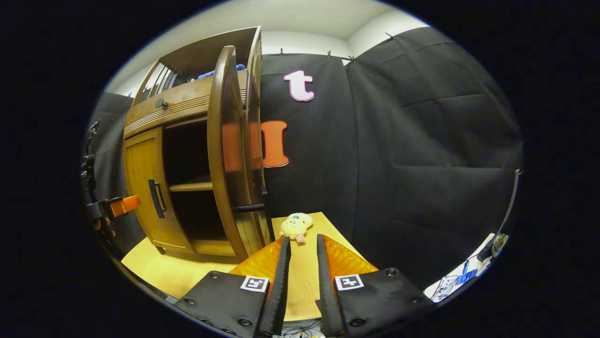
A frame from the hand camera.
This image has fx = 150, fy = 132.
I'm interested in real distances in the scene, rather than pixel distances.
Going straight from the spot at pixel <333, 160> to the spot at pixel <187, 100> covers 93.0 cm.
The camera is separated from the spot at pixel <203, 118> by 34.3 cm.
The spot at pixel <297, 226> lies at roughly 72.8 cm from the camera.
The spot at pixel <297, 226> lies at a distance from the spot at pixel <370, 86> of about 109.1 cm.
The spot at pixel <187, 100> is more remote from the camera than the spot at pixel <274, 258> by 21.3 cm.
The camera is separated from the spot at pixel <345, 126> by 97.7 cm.
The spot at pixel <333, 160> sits 101.4 cm from the camera.
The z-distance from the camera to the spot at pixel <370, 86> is 77.3 cm.
